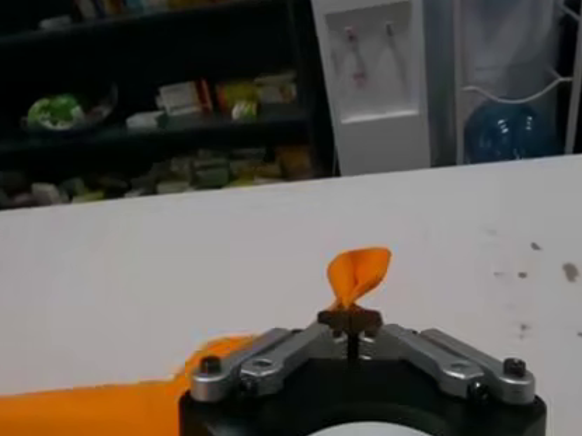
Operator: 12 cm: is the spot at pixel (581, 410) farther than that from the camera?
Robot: Yes.
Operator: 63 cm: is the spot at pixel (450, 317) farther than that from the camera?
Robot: No.
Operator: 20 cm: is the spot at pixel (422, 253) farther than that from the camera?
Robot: Yes.
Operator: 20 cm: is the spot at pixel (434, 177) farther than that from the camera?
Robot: Yes.
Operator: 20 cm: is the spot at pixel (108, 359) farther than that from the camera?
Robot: Yes.
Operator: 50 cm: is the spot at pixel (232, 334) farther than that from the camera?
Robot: No.
